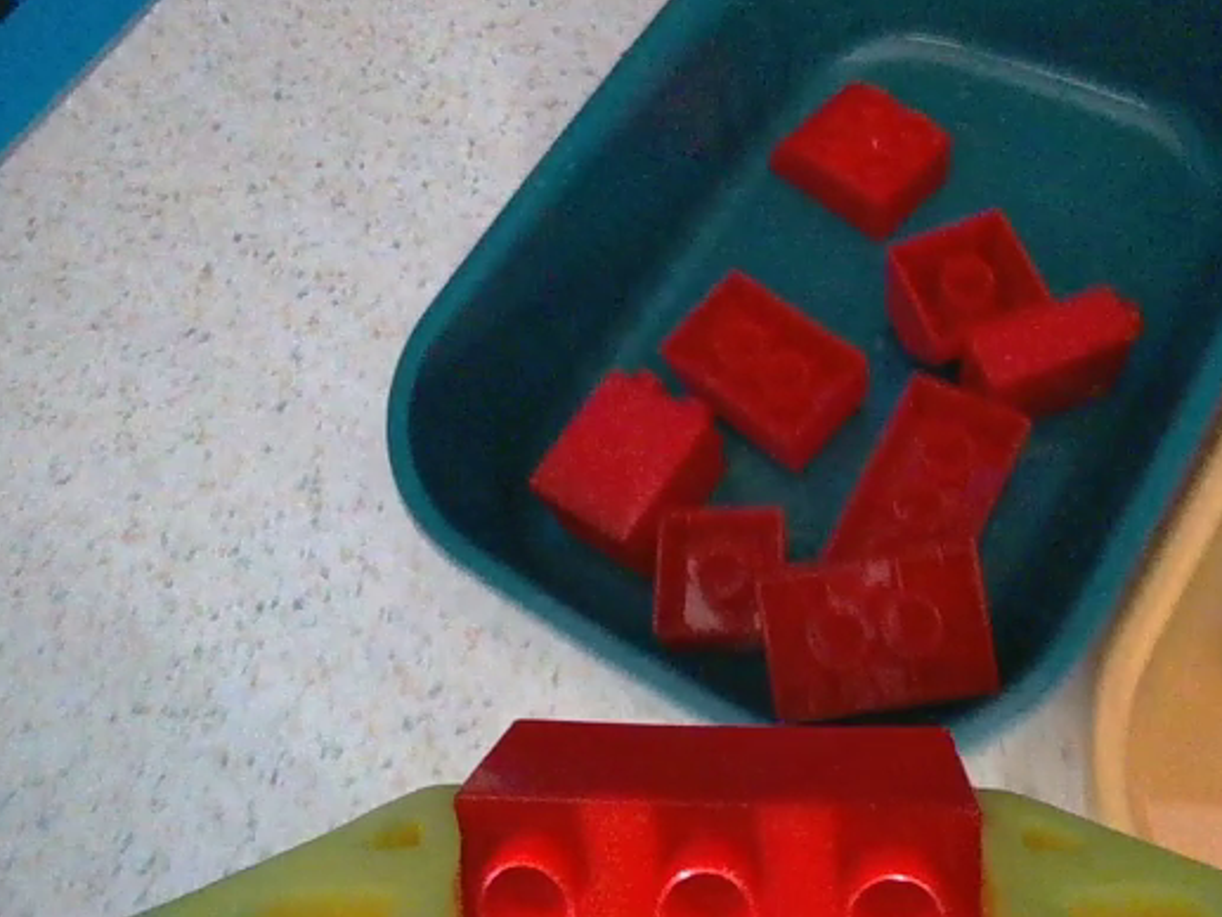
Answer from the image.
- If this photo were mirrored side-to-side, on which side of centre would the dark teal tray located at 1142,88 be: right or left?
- left
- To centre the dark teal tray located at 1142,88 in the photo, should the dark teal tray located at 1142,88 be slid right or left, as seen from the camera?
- left
